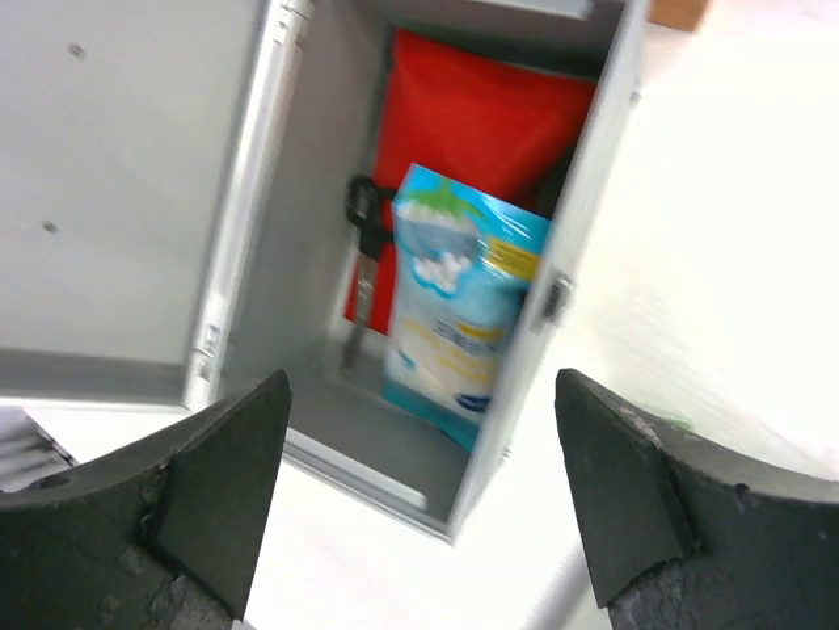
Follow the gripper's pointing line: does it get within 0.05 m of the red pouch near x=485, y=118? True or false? true
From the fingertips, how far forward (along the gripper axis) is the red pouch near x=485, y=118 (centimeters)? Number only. 17.1
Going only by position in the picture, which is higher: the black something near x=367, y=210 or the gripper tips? the black something near x=367, y=210
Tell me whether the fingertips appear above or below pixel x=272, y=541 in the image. above
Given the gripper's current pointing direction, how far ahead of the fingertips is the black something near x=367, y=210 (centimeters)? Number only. 17.6
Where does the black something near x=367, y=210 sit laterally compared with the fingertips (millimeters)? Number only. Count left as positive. 34
